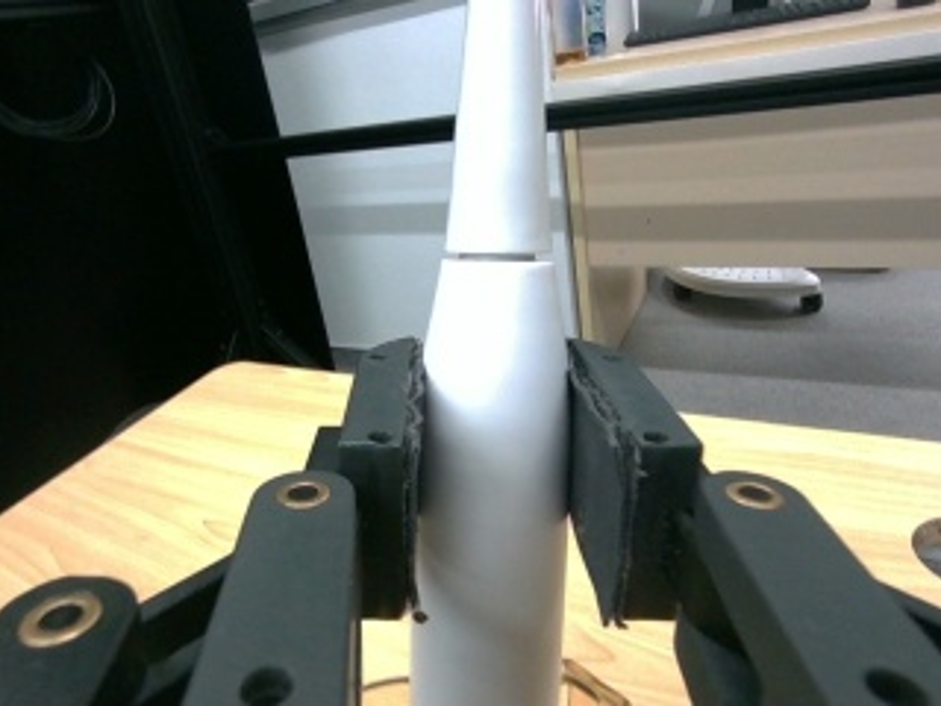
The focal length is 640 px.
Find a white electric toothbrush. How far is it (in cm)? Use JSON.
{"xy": [498, 419], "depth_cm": 9.3}
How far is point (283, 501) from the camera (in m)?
0.070
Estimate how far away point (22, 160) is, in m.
1.154
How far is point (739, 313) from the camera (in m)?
1.667
